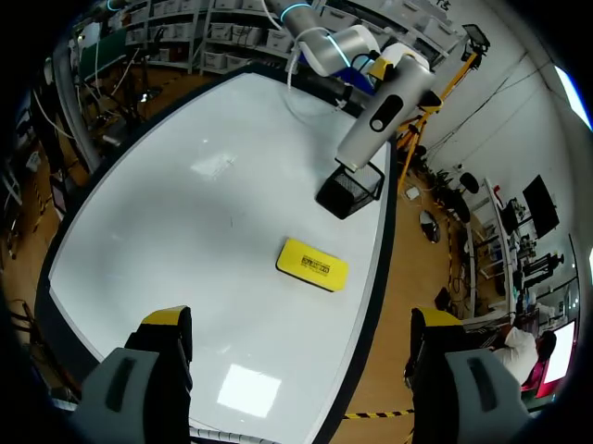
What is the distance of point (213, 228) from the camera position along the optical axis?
0.944 ft

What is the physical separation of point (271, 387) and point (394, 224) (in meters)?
0.41

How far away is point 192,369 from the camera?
0.19 metres

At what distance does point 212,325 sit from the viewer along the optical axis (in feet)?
0.75

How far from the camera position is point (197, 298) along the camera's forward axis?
0.779ft

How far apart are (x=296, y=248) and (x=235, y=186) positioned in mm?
156

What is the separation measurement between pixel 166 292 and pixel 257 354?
0.521 ft

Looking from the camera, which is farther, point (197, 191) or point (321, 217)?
point (321, 217)

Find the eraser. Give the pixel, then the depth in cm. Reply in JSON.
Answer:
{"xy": [313, 265], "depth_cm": 29.1}

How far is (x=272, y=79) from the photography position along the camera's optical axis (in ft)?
1.82

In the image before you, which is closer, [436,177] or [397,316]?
[397,316]

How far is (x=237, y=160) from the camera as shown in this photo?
356mm

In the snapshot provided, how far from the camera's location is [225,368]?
20.6cm

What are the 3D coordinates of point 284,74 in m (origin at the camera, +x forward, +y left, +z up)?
(0.602, 0.064, 0.603)

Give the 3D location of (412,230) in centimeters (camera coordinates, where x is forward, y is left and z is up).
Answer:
(161.5, -104.1, -4.3)

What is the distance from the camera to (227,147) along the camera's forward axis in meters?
0.36

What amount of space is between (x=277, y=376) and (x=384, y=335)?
120.6 centimetres
